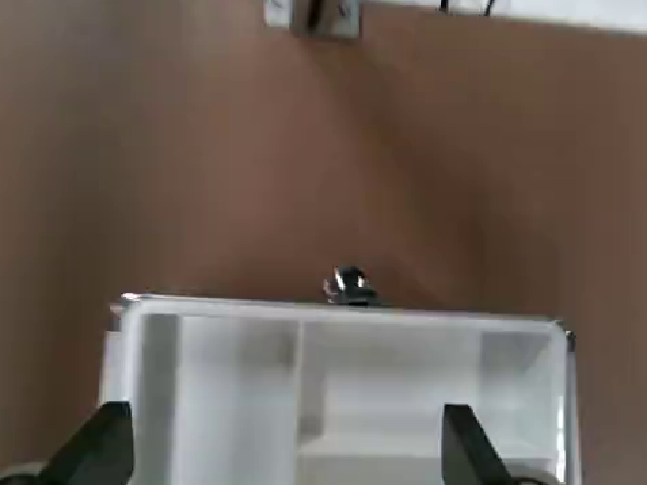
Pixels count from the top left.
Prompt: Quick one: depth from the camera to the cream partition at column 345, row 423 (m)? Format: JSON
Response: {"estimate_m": 0.32}

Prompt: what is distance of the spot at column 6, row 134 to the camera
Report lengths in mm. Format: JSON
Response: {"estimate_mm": 394}

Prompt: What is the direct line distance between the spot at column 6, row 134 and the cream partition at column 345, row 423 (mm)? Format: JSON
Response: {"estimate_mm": 327}

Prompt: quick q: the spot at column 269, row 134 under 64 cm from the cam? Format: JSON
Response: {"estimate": true}

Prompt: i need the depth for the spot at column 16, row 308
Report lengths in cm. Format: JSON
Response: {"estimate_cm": 37}

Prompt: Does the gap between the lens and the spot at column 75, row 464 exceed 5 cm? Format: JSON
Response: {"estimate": true}

